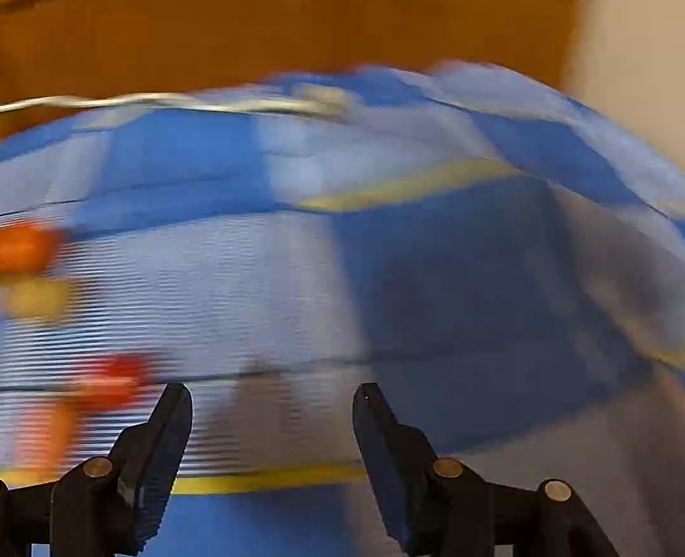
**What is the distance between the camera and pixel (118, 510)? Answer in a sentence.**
Measured from the camera, pixel (118, 510) is 6.1 centimetres away.

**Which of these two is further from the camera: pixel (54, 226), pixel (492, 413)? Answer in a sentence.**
Of pixel (54, 226) and pixel (492, 413), the more remote from the camera is pixel (54, 226).

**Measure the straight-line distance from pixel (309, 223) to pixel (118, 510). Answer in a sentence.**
The straight-line distance between pixel (309, 223) and pixel (118, 510) is 18.8 centimetres.

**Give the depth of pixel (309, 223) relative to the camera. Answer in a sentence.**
Pixel (309, 223) appears at a camera distance of 22.9 centimetres.

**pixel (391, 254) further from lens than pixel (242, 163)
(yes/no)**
no

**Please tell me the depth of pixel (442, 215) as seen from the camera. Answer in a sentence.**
The range from the camera to pixel (442, 215) is 23.3 centimetres.

